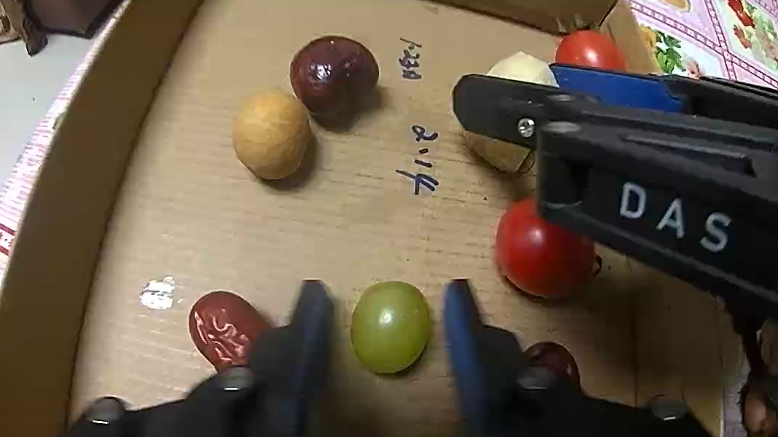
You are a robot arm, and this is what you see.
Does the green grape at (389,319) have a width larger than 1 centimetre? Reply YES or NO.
YES.
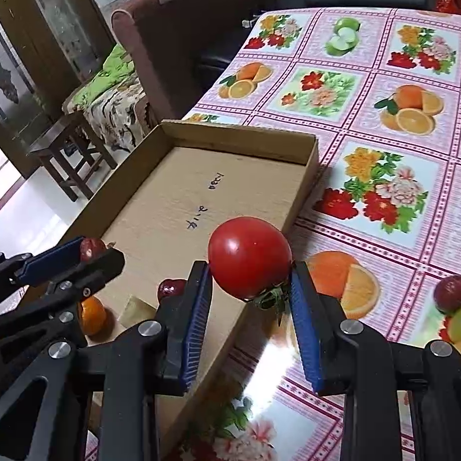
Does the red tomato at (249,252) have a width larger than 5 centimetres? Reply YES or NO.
NO.
